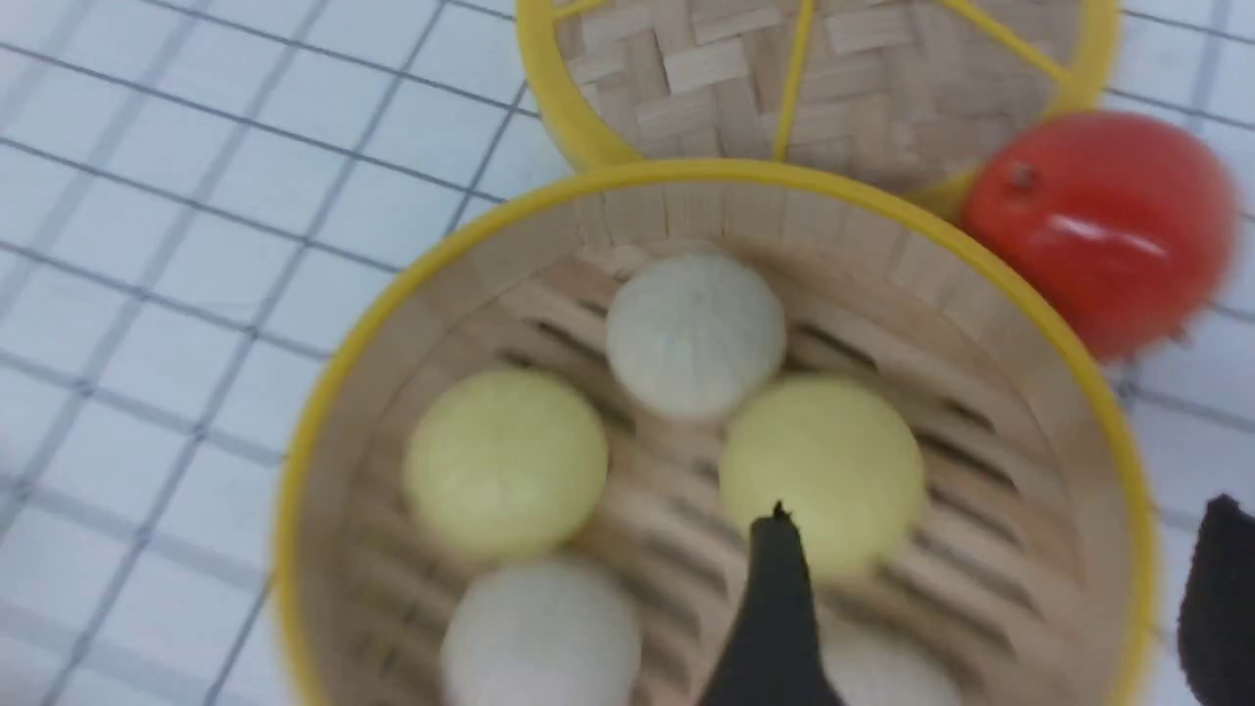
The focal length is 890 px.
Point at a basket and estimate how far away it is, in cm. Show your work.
Pixel: (886, 101)
Opposite edges: (539, 108), (1084, 108)
Size in pixels = 1084 - 539 = 545 px
Real size: about 19.2 cm
Depth = focal length * real size / size in pixels = 890 * 19.2 / 545 = 31.4 cm
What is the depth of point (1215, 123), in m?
0.33
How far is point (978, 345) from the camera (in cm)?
26.6
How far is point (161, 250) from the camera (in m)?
0.37
